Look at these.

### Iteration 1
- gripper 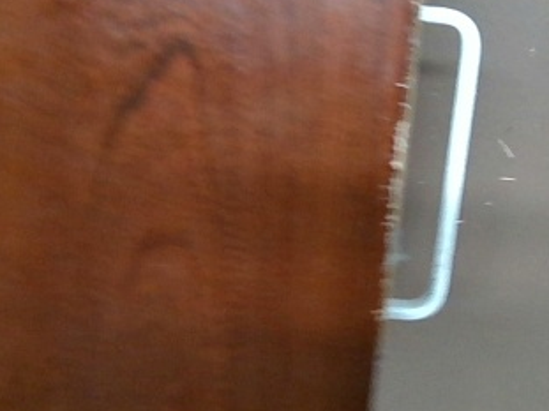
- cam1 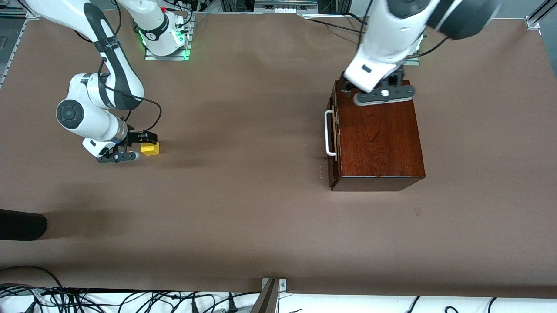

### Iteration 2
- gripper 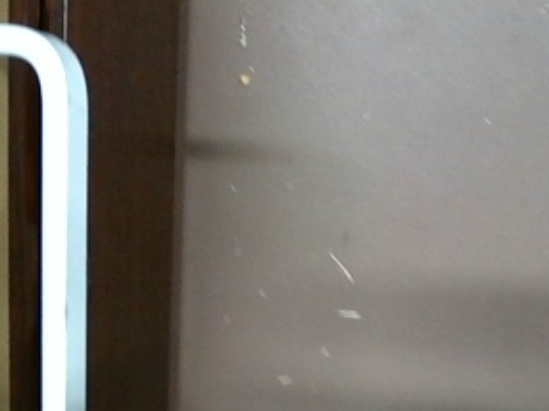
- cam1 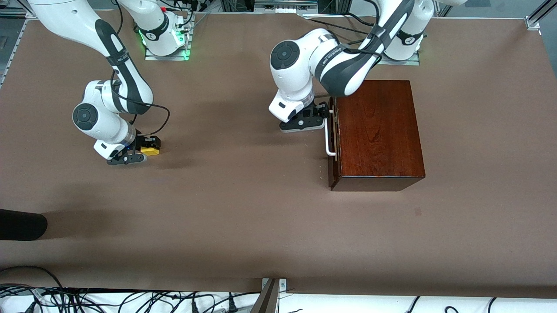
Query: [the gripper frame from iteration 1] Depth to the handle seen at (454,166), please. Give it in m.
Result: 0.368m
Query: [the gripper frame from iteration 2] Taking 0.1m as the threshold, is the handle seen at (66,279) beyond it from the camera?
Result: yes
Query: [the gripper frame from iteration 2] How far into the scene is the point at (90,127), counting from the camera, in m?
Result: 0.253m
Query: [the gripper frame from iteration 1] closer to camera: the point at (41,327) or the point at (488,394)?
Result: the point at (41,327)
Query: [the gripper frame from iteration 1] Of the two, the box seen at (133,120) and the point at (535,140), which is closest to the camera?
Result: the box seen at (133,120)
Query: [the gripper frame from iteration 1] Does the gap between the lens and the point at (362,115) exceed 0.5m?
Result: no
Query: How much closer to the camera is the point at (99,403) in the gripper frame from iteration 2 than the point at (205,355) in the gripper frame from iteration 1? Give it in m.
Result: 0.059m
